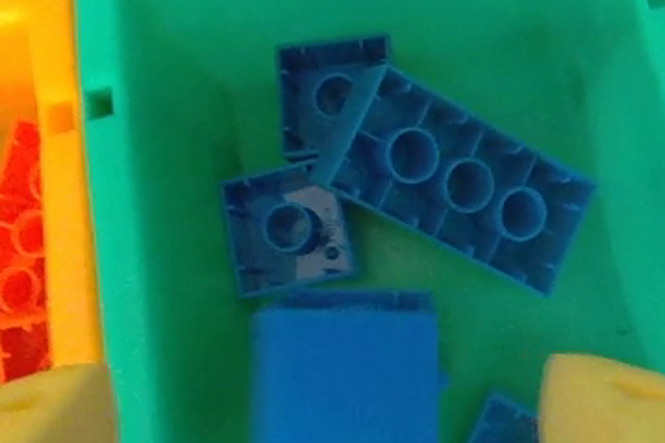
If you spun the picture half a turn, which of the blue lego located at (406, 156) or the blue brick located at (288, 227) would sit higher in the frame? the blue brick
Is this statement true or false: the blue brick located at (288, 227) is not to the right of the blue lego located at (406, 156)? true
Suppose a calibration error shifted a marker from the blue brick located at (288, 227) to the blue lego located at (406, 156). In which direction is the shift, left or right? right
